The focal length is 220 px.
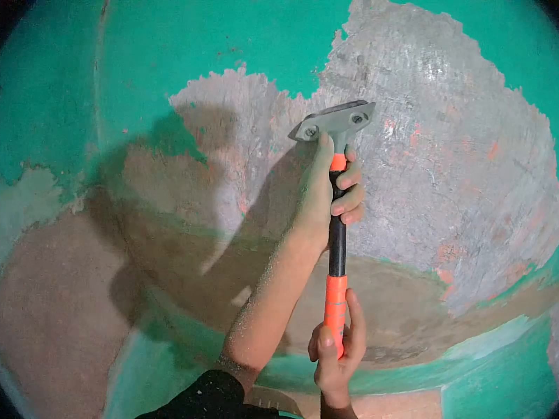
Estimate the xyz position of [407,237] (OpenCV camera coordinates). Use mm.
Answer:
(233, 49, 340)

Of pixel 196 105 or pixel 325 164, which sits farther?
pixel 196 105

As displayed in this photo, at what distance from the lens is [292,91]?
0.250 metres

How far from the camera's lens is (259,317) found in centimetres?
25.8

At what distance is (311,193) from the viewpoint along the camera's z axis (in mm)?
220

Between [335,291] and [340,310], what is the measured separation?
0.027 m

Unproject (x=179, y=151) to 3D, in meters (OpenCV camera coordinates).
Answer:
(-0.169, -0.099, 0.326)

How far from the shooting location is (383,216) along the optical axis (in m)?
0.327

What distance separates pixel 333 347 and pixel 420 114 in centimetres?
31.8

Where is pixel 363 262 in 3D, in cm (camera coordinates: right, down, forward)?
(16.2, 10.2, 38.6)

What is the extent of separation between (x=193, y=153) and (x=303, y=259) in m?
0.240

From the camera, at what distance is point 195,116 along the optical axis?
286mm

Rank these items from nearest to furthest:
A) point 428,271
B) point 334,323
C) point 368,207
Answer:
point 334,323
point 368,207
point 428,271

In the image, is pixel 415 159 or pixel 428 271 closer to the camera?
pixel 415 159

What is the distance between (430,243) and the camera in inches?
13.17

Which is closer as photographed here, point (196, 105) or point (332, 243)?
point (332, 243)

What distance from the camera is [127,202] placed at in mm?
415

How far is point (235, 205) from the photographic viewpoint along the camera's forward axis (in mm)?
369

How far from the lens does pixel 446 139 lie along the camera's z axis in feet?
0.757

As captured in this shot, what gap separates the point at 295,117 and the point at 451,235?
1.168 ft

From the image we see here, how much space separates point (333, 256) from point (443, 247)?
28.4 cm

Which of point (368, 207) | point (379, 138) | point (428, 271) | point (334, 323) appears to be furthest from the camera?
point (428, 271)

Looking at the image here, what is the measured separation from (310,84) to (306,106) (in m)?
0.030
